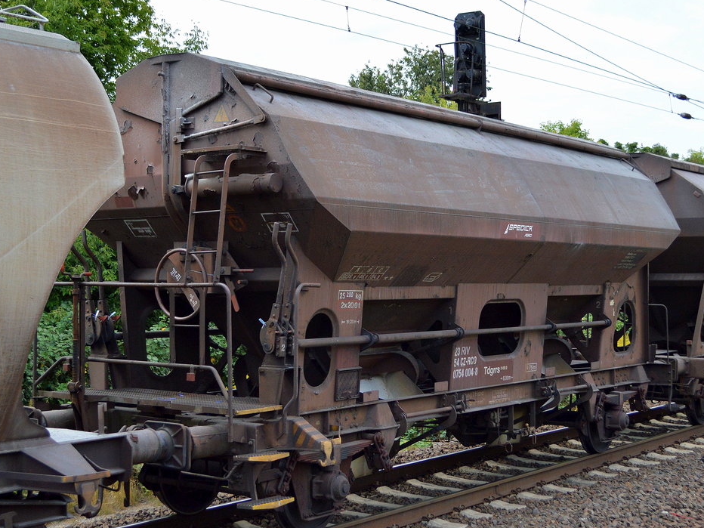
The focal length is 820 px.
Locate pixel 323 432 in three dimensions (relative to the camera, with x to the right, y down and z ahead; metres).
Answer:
(-0.24, 1.44, 6.99)

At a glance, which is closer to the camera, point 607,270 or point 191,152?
point 191,152

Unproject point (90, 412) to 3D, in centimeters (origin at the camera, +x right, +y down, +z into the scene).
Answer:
(-230, 131, 720)

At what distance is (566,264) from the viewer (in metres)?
9.42

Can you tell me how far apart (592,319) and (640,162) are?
3132mm

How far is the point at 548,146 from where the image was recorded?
10.2 meters

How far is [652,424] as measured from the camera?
12923mm

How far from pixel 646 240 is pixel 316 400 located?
225 inches

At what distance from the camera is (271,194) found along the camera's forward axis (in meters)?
6.67

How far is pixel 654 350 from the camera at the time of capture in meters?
11.6

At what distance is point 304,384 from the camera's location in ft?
22.3

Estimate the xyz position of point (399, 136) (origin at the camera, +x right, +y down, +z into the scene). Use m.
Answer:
(0.46, -1.22, 7.79)

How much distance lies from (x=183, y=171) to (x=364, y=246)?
5.82ft

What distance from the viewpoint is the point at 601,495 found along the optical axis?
869 centimetres

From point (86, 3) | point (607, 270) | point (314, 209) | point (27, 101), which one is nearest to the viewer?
point (27, 101)

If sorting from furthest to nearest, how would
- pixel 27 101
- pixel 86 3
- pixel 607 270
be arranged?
pixel 86 3, pixel 607 270, pixel 27 101

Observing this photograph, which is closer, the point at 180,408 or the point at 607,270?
the point at 180,408

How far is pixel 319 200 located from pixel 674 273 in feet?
27.5

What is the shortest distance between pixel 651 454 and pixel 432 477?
3425mm

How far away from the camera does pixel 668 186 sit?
12504 millimetres

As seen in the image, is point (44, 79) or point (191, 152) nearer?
point (44, 79)

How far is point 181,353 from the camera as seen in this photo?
794 centimetres

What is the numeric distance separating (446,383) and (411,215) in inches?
76.0
